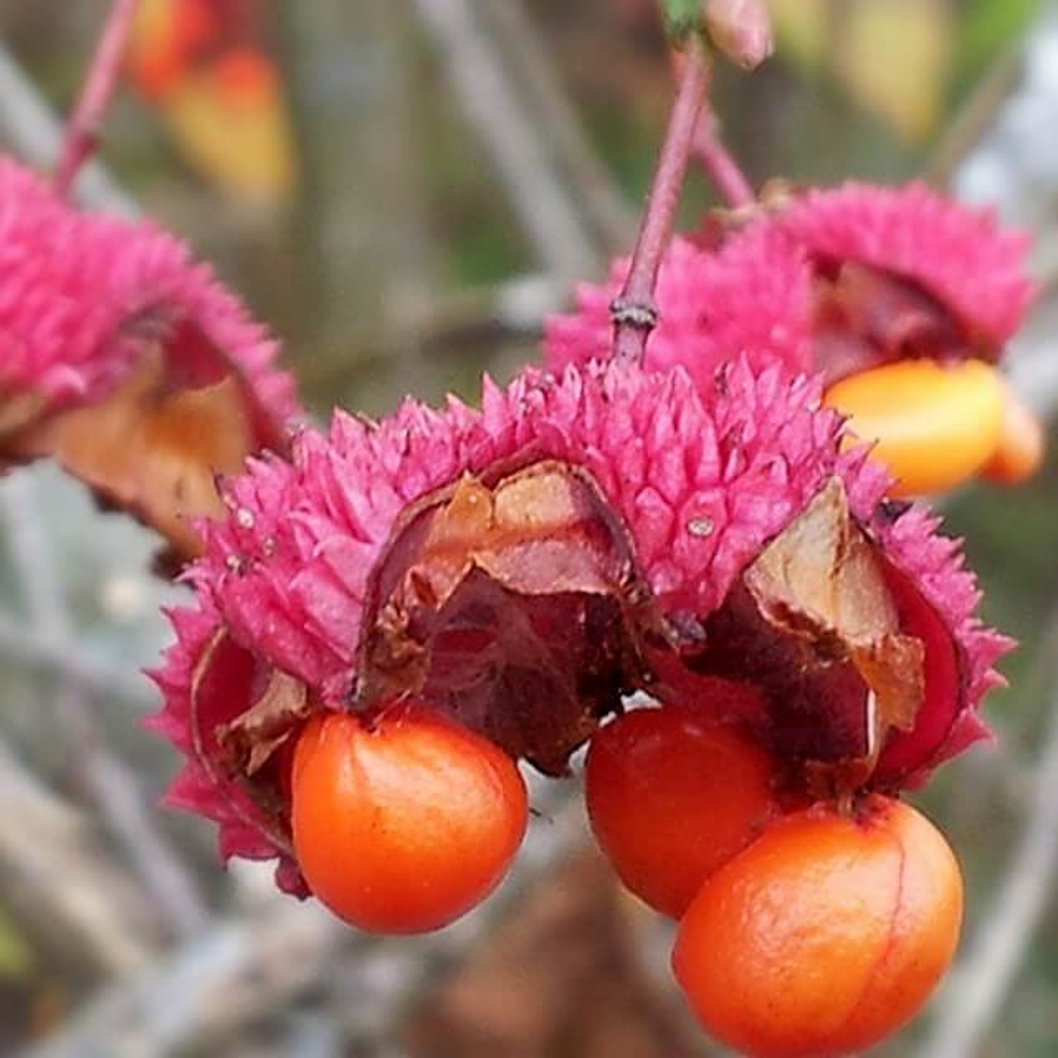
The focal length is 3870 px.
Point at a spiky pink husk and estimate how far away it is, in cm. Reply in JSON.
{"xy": [638, 473], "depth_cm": 8.4}
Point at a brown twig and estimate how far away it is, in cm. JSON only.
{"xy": [660, 214], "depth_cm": 8.6}
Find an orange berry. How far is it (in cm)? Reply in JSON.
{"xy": [822, 933], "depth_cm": 8.2}
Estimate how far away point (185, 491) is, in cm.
10.3
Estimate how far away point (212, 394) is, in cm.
10.2
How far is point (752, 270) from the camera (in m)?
0.100
